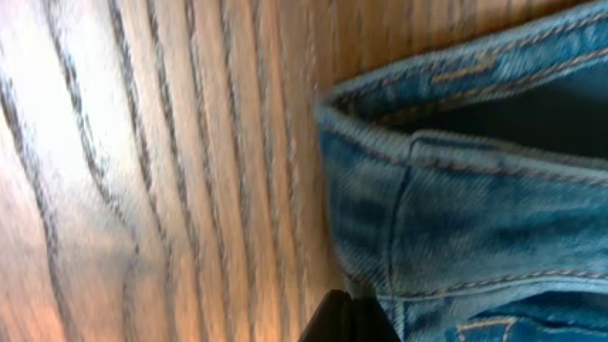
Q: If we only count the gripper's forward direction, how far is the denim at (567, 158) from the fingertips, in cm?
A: 1.1 centimeters
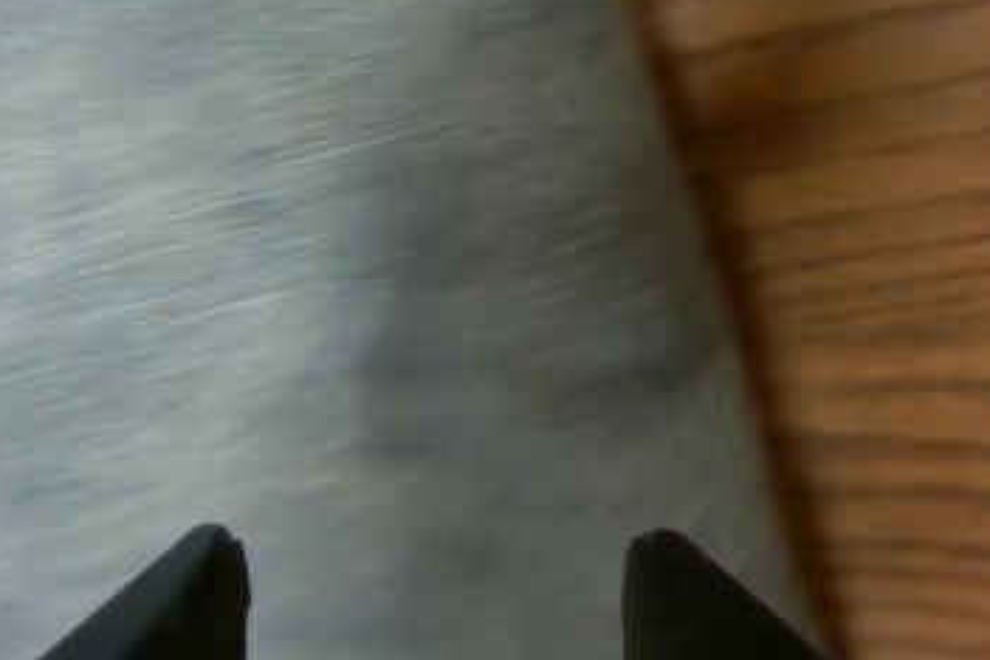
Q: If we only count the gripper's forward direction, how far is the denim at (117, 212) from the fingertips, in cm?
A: 7.3 centimeters
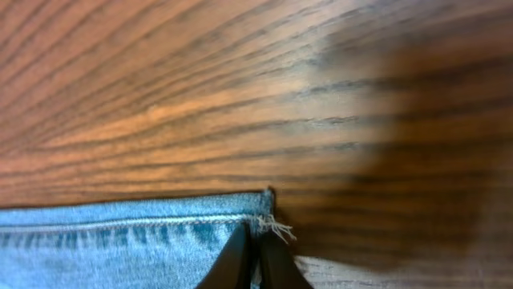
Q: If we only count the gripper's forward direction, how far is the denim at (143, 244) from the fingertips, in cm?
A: 1.2 centimeters
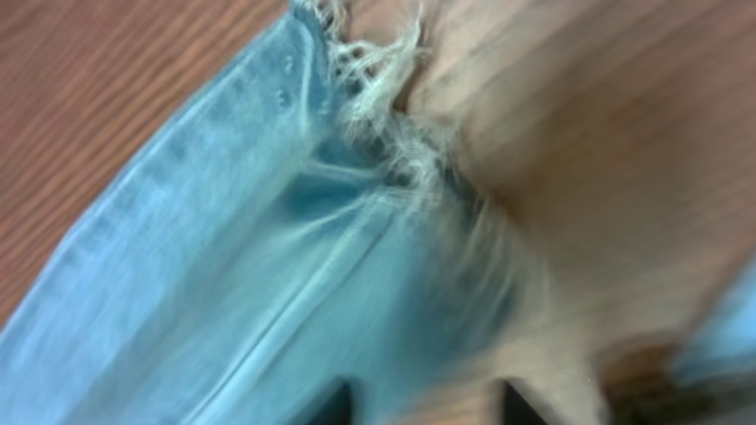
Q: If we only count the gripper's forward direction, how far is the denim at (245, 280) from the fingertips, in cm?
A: 8.8 centimeters
